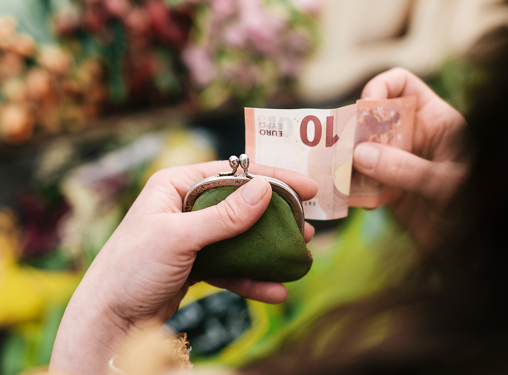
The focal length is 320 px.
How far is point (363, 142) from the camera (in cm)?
20.2
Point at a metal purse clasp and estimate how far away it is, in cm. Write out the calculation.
Location: (243, 181)
Edges: (194, 184), (299, 197)
Apparent span = sqrt((299 - 194)**2 + (197 - 184)**2) = 106 px
True span ~ 5.8 cm
Distance = focal length * true span / apparent span = 320 * 5.8 / 106 = 17.5 cm
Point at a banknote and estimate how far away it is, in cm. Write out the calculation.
Location: (328, 147)
Edges: (246, 150), (409, 144)
Apparent span = sqrt((409 - 246)**2 + (150 - 144)**2) = 163 px
True span ~ 10.0 cm
Distance = focal length * true span / apparent span = 320 * 10.0 / 163 = 19.6 cm
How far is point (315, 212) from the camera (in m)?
0.208
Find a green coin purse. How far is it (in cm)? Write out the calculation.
Location: (260, 239)
Edges: (197, 182), (301, 277)
Apparent span = sqrt((301 - 197)**2 + (277 - 182)**2) = 141 px
True span ~ 8.0 cm
Distance = focal length * true span / apparent span = 320 * 8.0 / 141 = 18.2 cm
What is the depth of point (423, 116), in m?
0.223
